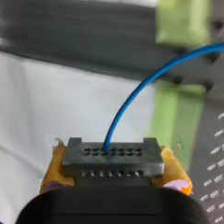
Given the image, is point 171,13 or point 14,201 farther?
point 14,201

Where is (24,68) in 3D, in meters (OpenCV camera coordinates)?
(-0.127, -0.063, 0.410)

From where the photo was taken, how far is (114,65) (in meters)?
0.335

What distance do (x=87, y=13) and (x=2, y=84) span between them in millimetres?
197

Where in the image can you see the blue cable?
(136, 91)

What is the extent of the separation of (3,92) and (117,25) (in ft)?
0.768

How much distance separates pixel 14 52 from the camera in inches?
16.38

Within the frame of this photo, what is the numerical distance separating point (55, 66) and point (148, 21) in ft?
0.473

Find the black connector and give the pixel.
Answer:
(112, 161)

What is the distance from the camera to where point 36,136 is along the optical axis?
43.8 cm

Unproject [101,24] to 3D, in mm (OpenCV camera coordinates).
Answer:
(-13, -101, 330)

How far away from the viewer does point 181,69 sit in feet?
0.950

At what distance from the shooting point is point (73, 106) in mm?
380

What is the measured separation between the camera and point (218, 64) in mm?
270

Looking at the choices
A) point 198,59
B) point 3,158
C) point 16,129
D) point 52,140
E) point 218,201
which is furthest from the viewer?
point 3,158

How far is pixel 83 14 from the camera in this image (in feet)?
1.111

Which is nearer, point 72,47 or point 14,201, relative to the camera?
point 72,47

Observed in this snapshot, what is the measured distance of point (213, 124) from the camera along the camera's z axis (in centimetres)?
28.7

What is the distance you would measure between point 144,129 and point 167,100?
4.6 cm
